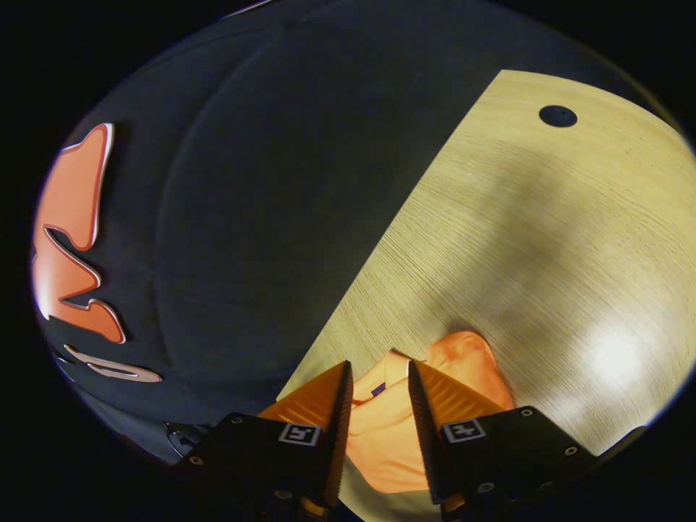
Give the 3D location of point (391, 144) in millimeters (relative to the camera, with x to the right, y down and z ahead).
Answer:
(51, -167, 253)

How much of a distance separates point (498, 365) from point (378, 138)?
31.4 cm

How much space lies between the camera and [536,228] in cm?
17.1

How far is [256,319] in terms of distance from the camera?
1.134 feet

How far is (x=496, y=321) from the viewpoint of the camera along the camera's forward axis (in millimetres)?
188

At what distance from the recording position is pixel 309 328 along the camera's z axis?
1.399 feet

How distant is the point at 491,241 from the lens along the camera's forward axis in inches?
8.41

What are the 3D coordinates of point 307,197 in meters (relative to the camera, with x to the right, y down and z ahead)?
(-0.048, -0.083, 0.256)

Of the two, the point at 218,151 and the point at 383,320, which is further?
the point at 383,320

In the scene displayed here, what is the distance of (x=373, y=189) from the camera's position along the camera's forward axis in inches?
11.42

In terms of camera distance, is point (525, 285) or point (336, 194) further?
point (336, 194)

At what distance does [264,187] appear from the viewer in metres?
0.224

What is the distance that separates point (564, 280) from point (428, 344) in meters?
0.173

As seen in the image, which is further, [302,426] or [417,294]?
[417,294]

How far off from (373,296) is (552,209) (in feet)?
0.905

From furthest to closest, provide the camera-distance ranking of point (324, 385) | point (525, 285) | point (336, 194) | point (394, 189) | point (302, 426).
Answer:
point (394, 189), point (336, 194), point (525, 285), point (324, 385), point (302, 426)

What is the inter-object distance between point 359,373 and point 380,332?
3.59 inches

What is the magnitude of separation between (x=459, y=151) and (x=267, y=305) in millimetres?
384

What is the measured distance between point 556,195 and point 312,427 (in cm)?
28.4

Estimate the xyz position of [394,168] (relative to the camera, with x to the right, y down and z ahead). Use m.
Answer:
(0.059, -0.140, 0.281)

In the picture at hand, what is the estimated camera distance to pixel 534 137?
0.172 metres

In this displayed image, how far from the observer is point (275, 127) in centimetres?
18.3

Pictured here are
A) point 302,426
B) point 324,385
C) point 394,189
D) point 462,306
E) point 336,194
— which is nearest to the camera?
point 302,426
